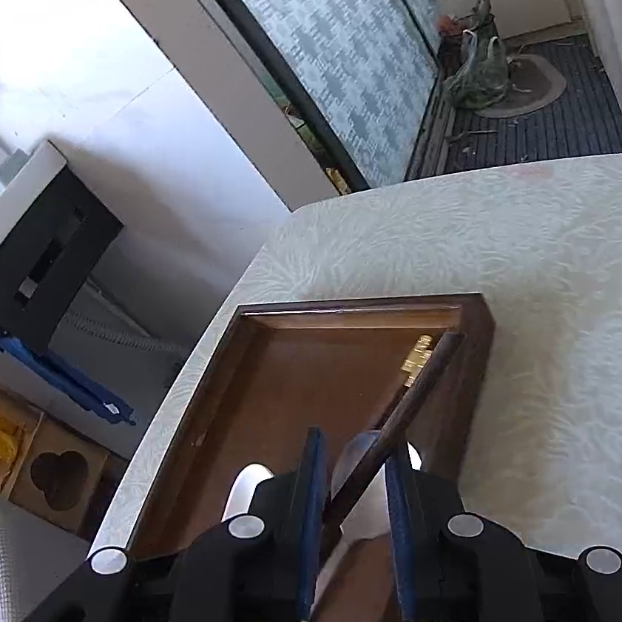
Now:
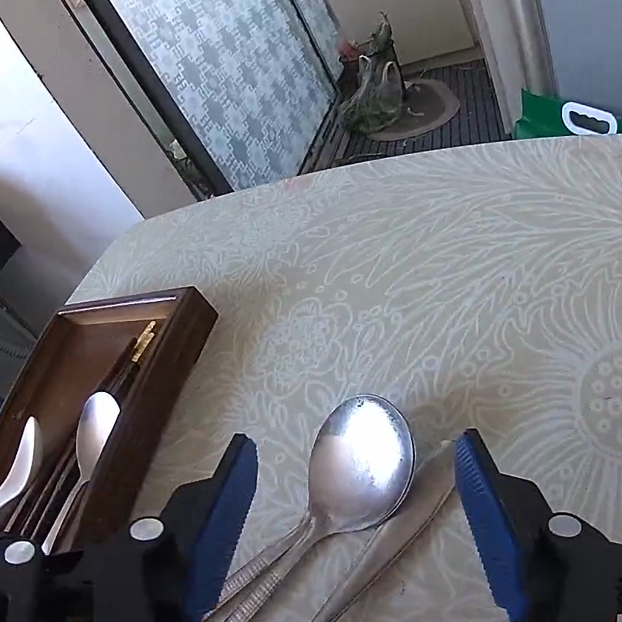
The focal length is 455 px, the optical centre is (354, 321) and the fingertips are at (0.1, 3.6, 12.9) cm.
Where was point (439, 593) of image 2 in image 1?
out of view
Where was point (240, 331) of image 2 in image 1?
[537, 347]
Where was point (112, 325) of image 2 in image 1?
[332, 332]
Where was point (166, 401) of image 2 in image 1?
[460, 433]
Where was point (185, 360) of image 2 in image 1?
[472, 381]
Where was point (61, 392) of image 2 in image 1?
[268, 410]
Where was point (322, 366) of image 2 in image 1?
out of view
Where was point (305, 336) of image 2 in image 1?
out of view
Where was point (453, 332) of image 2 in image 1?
out of view
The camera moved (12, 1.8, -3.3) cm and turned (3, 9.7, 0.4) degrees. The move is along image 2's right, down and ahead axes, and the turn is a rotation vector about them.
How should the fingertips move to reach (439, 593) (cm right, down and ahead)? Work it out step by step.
Same point in image 1: out of view, so can't triangulate
Estimated depth ≈ 13.4 cm
Right of the camera ≈ 2.9 cm
Down from the camera ≈ 9.4 cm
Offset = (right, down, depth) - fingertips = (2.9, 9.4, 13.4) - (0.1, 3.6, 12.9) = (2.8, 5.8, 0.5) cm
Is that point where the fingertips would close? no
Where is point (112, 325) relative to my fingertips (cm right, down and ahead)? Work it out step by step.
Same point in image 1: (332, 332)
Lens distortion: too large to triangulate
Estimated depth ≈ 30.4 cm
Right of the camera ≈ -18.0 cm
Down from the camera ≈ 0.3 cm
Offset = (right, down, depth) - fingertips = (-18.0, 0.3, 30.4) - (0.1, 3.6, 12.9) = (-18.1, -3.3, 17.5) cm
Is that point where the fingertips would close? no
